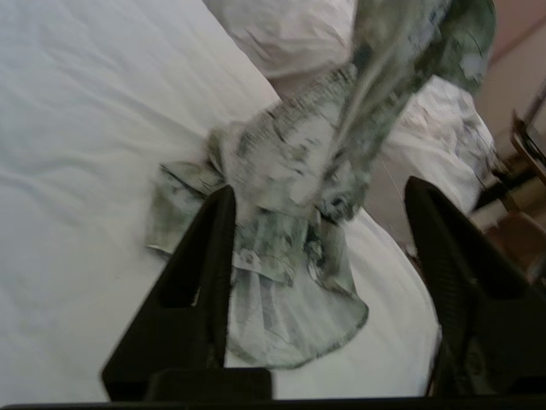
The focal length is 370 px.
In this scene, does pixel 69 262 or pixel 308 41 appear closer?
pixel 69 262

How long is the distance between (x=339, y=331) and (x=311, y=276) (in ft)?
0.303

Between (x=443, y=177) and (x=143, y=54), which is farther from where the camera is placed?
(x=443, y=177)

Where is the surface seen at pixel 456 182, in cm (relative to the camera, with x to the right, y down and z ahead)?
(57.3, -7.0, 112.6)

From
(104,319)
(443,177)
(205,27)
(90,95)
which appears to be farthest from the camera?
(443,177)

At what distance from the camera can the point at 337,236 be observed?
522 millimetres

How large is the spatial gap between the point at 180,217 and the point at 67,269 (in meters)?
0.122

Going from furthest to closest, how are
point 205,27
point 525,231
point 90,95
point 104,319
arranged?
point 525,231, point 205,27, point 90,95, point 104,319

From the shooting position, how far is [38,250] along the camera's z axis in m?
0.364

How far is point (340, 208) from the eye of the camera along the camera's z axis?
0.501 meters

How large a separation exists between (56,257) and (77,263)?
0.020 metres

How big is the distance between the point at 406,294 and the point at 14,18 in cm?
70.8

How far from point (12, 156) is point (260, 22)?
97.5 cm

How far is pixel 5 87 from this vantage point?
0.438 meters

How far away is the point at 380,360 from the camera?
0.527 metres

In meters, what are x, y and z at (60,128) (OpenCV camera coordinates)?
(-0.254, -0.090, 0.449)

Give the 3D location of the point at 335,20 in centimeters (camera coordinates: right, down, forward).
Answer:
(19.5, -57.2, 113.9)

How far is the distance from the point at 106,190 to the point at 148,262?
0.101 m

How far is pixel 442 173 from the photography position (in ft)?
3.644

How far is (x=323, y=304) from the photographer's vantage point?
50.6 centimetres

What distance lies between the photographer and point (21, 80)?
0.456 m

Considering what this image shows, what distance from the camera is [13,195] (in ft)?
1.241

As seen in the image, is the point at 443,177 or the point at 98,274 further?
the point at 443,177
